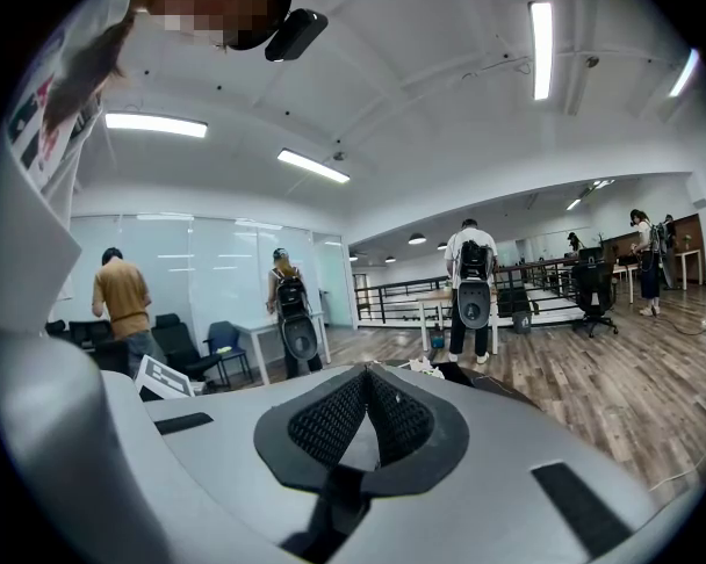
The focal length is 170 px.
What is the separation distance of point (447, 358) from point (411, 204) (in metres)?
2.70

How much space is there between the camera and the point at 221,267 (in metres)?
2.30

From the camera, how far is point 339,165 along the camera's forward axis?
3.23 meters

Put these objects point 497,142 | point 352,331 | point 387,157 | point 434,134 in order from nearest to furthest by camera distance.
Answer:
point 497,142
point 434,134
point 387,157
point 352,331

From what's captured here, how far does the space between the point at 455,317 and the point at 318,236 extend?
3.19 m

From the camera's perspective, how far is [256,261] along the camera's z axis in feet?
8.89

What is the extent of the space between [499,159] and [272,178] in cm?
403.4

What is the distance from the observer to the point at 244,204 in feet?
8.54

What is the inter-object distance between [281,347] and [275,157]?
10.893 ft

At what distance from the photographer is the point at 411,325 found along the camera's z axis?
3425 mm

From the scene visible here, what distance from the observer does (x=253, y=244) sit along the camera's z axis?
106.29 inches

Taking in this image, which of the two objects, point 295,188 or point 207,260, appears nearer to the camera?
point 207,260

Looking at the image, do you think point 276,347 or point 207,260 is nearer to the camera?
point 207,260

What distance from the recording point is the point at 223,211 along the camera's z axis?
2.35 metres

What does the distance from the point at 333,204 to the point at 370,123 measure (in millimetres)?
2011

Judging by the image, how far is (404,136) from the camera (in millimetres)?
2513

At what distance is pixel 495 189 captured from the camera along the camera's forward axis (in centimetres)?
204.7

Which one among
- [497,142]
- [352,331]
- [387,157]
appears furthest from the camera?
[352,331]

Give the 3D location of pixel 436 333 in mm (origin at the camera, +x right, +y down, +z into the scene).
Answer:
(1344, 853, 2609)

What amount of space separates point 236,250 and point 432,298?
297.5 centimetres

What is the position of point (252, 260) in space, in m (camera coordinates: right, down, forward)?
(-1.645, -0.345, 2.673)

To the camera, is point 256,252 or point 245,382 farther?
point 256,252

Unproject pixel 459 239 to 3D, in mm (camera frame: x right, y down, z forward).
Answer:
(1127, -455, 1642)
